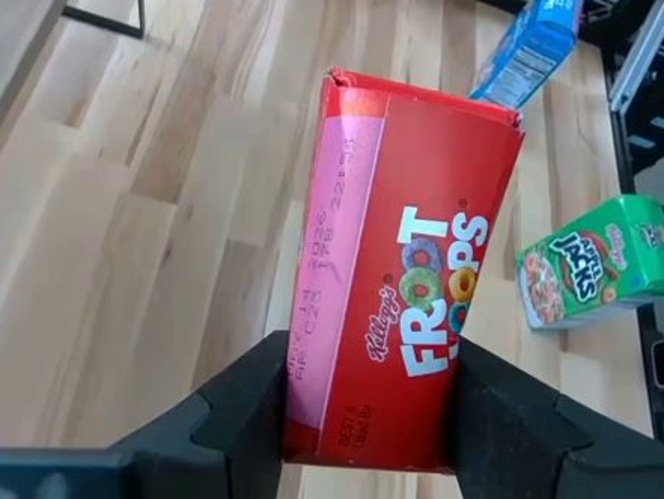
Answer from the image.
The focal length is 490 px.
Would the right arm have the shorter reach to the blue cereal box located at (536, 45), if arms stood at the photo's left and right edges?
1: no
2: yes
2: yes
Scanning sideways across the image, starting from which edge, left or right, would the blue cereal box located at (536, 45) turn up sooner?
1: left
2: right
2: right
